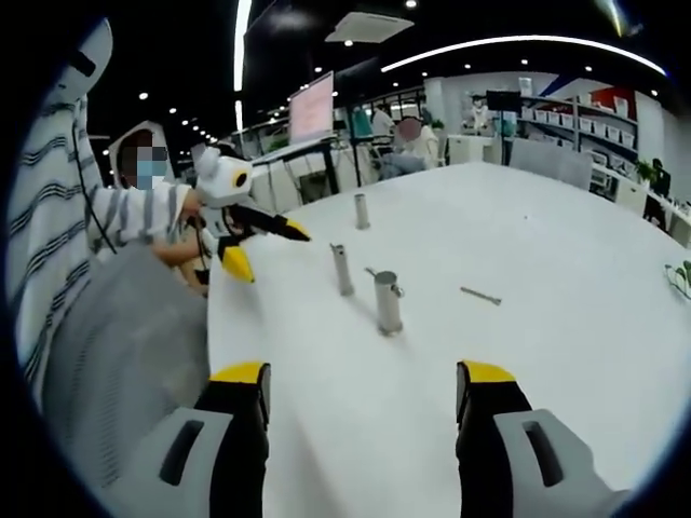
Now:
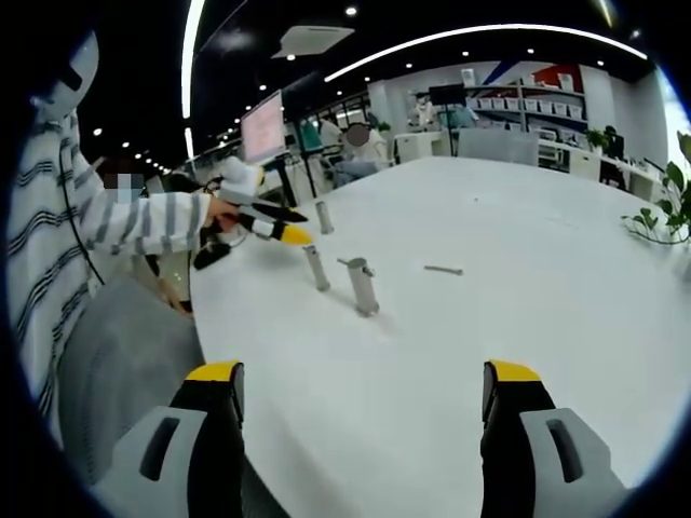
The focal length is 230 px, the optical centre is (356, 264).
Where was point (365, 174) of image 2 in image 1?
[412, 170]
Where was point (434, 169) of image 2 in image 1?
[482, 177]
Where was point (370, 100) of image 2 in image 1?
[426, 96]
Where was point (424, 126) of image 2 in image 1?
[478, 130]
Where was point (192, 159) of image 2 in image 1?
[241, 131]
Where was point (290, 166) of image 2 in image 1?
[337, 151]
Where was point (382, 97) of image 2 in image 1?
[438, 94]
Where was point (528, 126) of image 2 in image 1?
[580, 146]
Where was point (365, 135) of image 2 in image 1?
[417, 130]
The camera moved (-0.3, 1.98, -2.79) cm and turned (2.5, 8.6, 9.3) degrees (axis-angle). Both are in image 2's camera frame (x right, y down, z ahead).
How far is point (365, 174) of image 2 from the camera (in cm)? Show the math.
Same point in image 1: (412, 170)
Lens distortion: too large to triangulate
Depth ~ 218.3 cm
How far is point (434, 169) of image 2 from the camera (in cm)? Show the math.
Same point in image 1: (482, 177)
Lens distortion: too large to triangulate
Depth ~ 78.4 cm
